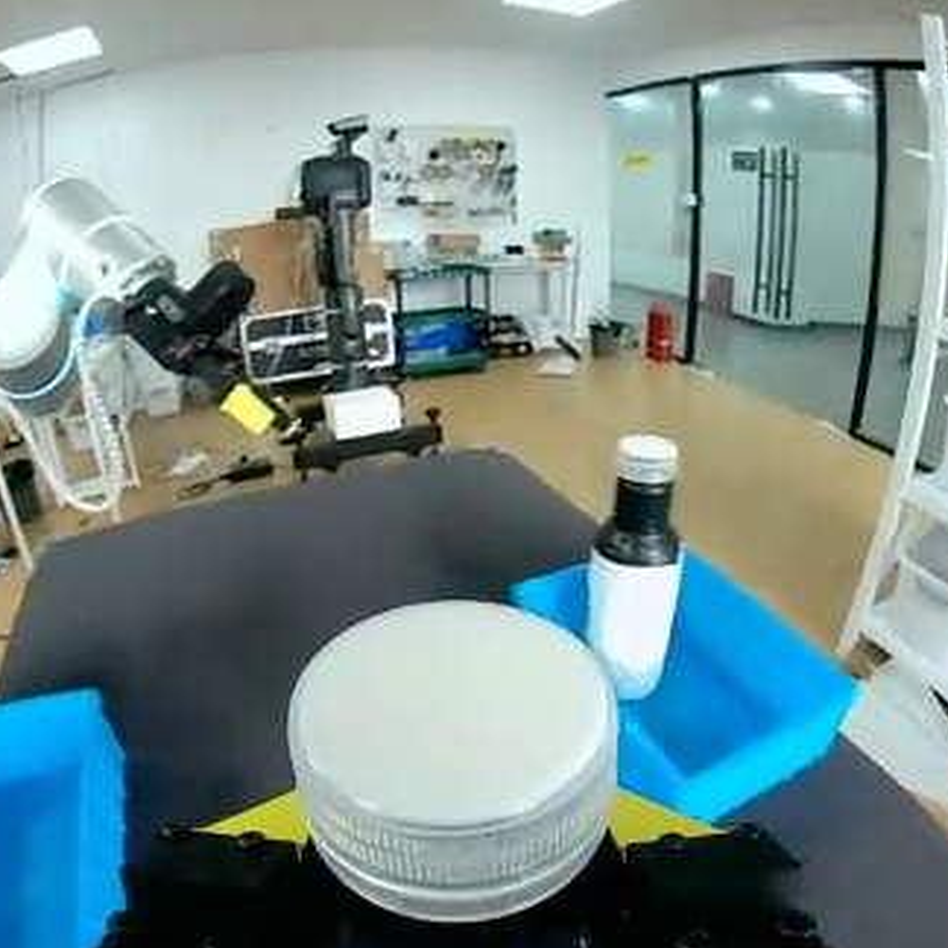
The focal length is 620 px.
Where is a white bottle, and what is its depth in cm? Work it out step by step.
Position in the image: (636, 554)
Edges: (589, 562), (679, 573)
Size in the image = √((679 - 589)² + (573 - 562)²) = 91 px
Physical size ≈ 6.3 cm
Distance from the camera = focal length × physical size / size in the image = 620 × 6.3 / 91 = 42.9 cm
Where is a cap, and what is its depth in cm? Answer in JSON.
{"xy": [645, 457], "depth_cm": 37.7}
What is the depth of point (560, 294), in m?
4.65
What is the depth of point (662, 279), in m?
4.31
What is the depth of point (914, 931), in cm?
27.1
